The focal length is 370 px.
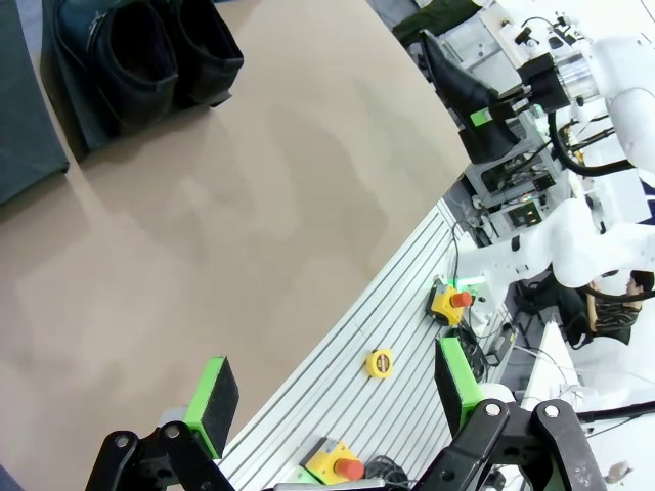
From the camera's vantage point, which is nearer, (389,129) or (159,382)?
(159,382)

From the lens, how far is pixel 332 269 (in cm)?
57.8

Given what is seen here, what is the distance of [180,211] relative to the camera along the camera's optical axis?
0.453m

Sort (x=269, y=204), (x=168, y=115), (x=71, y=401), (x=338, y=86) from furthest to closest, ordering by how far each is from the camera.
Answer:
(x=338, y=86) → (x=269, y=204) → (x=168, y=115) → (x=71, y=401)

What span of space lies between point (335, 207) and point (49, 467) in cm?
56.0

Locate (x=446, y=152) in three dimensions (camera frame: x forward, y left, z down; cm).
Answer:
(90.5, -30.3, -25.5)

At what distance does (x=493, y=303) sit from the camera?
3.132 ft

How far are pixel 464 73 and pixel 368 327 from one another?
0.538 meters

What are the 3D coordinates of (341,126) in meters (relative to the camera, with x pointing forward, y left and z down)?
(0.682, -0.023, -0.239)

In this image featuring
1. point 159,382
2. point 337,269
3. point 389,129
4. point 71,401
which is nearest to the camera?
point 71,401

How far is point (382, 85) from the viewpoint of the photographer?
0.815 meters

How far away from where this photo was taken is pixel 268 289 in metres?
0.503

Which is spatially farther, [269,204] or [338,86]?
[338,86]

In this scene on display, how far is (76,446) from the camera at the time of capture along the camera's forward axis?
29.6cm

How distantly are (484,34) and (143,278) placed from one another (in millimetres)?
3685

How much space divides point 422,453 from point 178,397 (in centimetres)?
63.1

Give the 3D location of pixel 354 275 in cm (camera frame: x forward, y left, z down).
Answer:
(60.4, -4.1, 3.9)

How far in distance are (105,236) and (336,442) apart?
1.639 feet

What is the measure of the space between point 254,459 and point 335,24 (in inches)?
36.90

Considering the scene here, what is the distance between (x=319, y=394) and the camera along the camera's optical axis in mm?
661

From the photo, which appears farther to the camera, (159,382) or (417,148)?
(417,148)

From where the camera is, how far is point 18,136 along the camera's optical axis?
0.273 meters

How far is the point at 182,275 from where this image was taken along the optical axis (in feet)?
1.425
